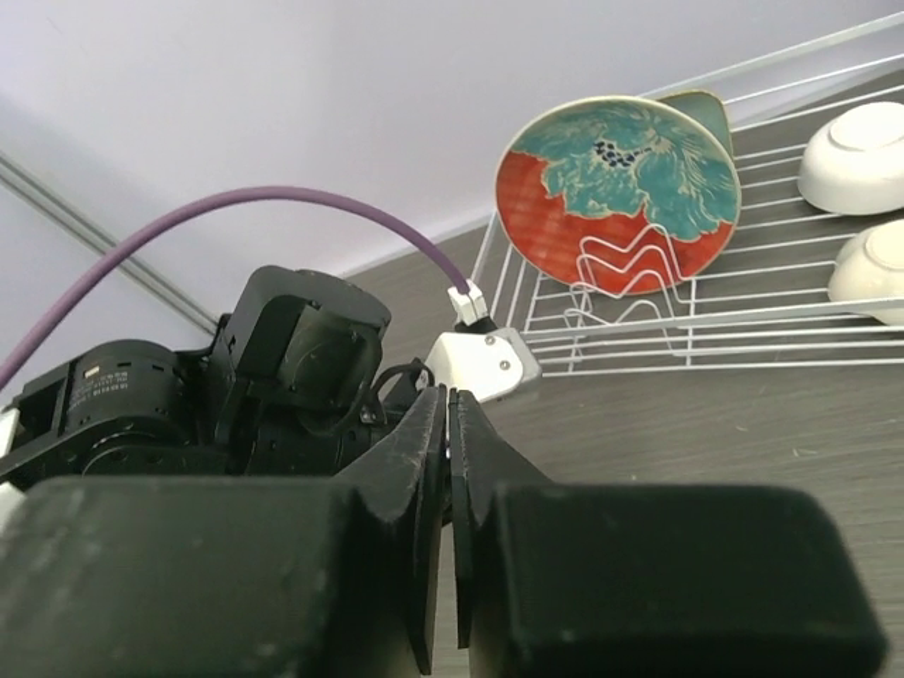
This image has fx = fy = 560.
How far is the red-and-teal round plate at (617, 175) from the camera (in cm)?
48.7
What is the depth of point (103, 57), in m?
0.695
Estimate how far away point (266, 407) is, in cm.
26.9
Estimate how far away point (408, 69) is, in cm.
67.0
